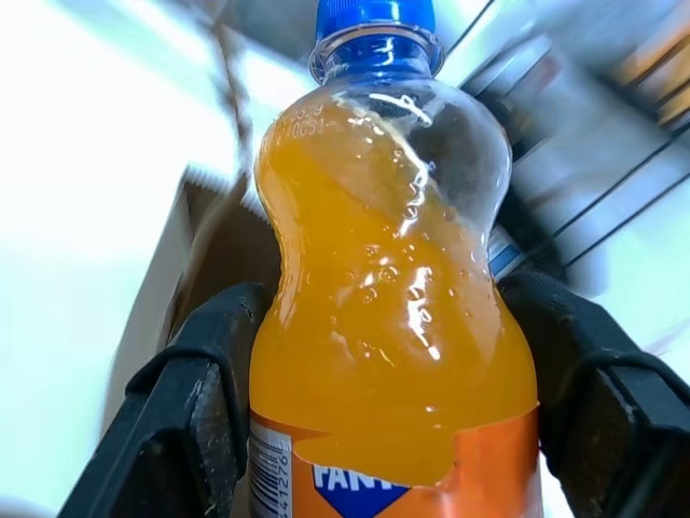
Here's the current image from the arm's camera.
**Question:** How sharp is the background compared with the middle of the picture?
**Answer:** Blurred and streaky, with bright overexposed areas.

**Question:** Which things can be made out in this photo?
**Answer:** A drink bottle, black gripper fingers, a cardboard box and dark cables.

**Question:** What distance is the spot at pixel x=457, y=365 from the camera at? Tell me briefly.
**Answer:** That's 68 mm.

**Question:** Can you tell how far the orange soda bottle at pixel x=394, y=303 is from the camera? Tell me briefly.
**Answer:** The camera is 72 mm from the orange soda bottle at pixel x=394, y=303.

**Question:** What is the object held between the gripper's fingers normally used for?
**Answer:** It is used to hold a drink and pour or sip it.

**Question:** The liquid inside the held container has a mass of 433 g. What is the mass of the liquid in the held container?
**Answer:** The liquid has a mass of 433 g.

